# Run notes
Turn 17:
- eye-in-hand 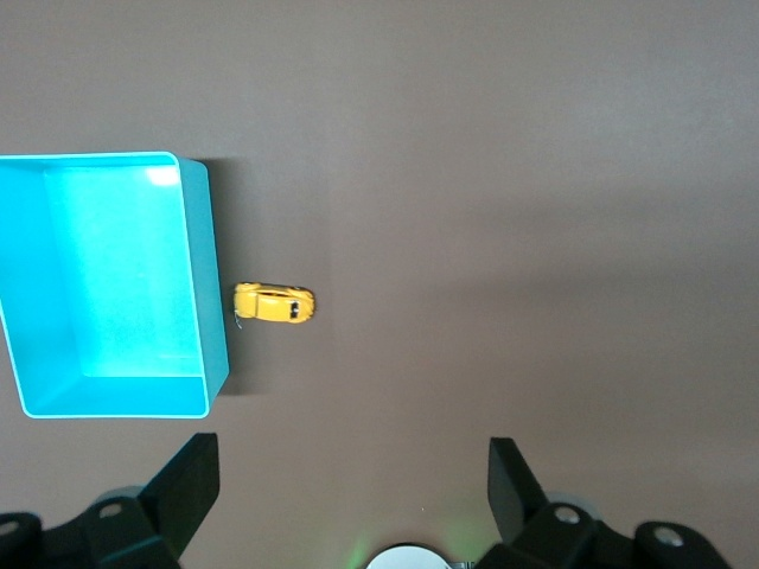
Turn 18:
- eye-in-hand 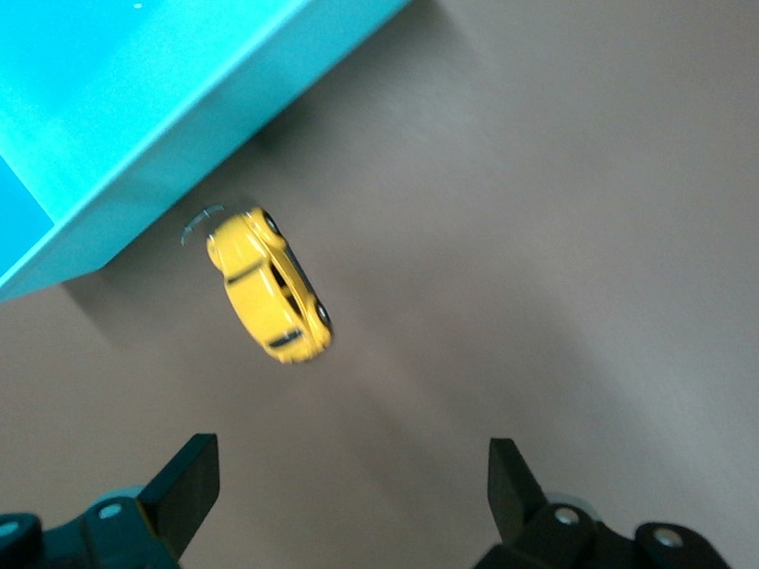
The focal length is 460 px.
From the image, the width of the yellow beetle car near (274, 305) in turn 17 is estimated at 5 cm.
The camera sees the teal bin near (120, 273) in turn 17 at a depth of 63 cm.
